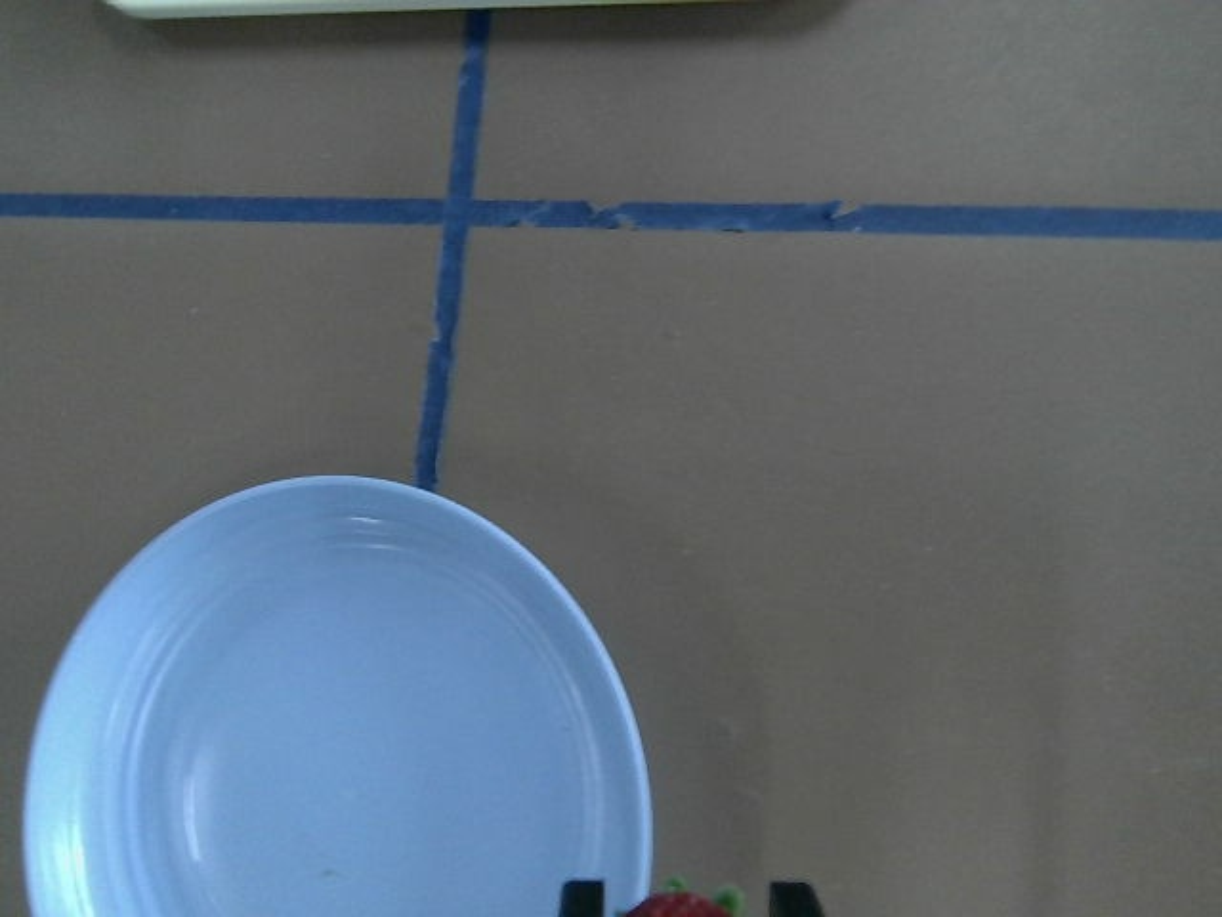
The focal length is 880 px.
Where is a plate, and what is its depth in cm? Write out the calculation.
Location: (335, 726)
Edges: (46, 697), (627, 697)
Size in pixels = 627 - 46 = 581 px
Real size ≈ 18.8 cm
Distance = focal length * real size / size in pixels = 880 * 18.8 / 581 = 28.5 cm
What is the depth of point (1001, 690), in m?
0.261
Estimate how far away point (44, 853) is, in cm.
28.0
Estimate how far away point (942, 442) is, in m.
0.274
